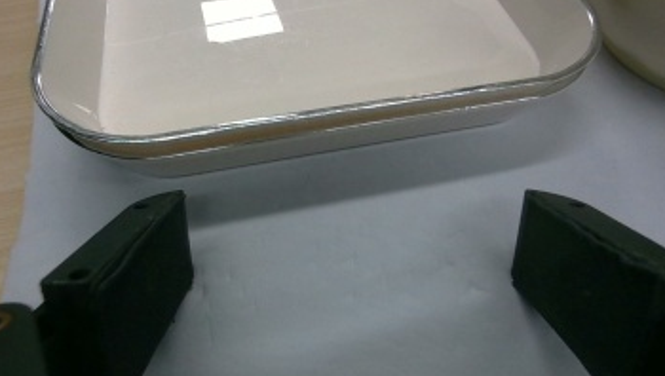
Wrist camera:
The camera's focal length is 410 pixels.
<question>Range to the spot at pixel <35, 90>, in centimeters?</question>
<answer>9.2 cm, roughly.</answer>
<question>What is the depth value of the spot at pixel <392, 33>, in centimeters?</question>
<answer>I'd say 14.6 cm.</answer>
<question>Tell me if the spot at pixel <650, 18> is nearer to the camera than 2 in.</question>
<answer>Nope.</answer>
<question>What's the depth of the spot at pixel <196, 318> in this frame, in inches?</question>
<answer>3.8 in or so.</answer>
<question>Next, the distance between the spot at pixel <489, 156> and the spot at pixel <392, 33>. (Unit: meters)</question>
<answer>Close to 0.057 m.</answer>
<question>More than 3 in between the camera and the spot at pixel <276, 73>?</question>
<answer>Yep.</answer>
